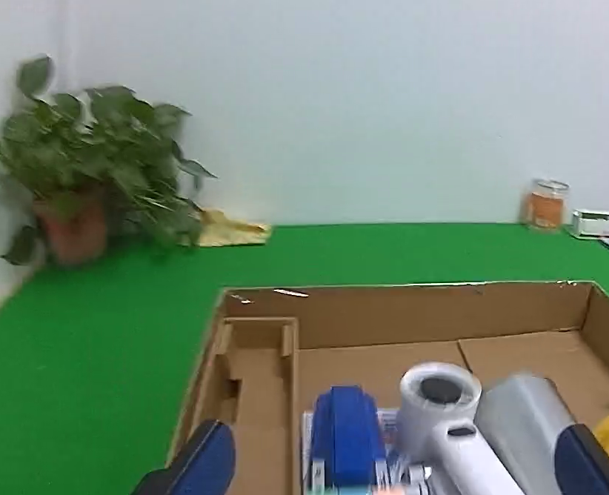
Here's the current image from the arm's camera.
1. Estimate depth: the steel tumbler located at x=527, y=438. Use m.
Roughly 0.24 m.
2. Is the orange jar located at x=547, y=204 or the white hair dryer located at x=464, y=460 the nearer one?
The white hair dryer is nearer.
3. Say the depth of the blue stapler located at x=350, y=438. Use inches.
Around 11 in.
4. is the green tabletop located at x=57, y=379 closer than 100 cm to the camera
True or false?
true
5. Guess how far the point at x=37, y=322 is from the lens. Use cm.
57 cm.
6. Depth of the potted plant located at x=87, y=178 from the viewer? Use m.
Depth: 0.67 m.
